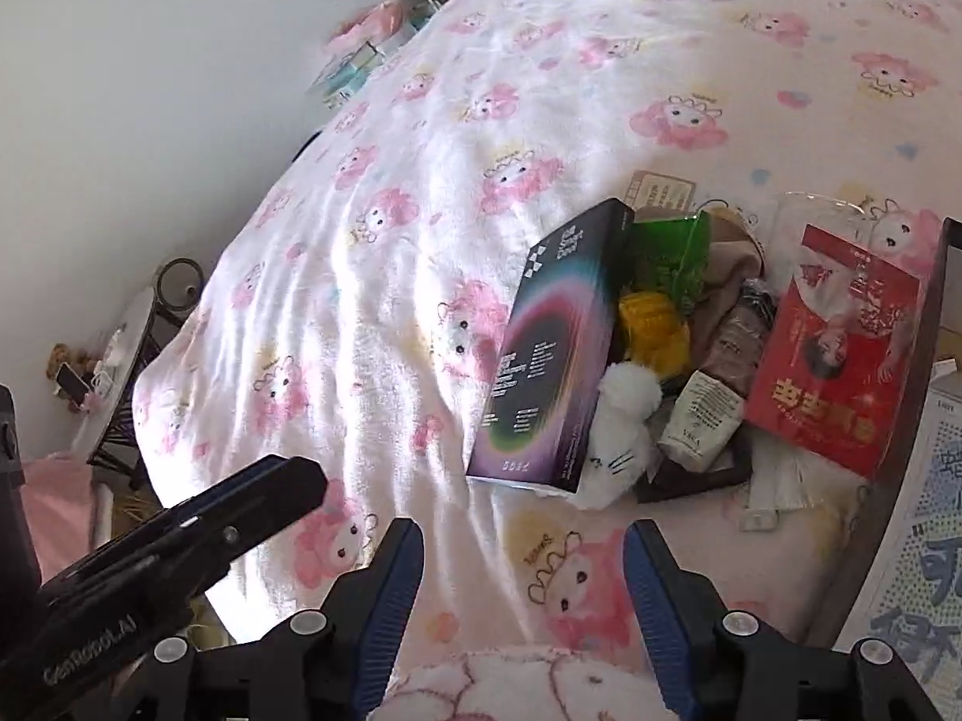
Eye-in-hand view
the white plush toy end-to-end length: 73 millimetres.
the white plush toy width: 33 millimetres.
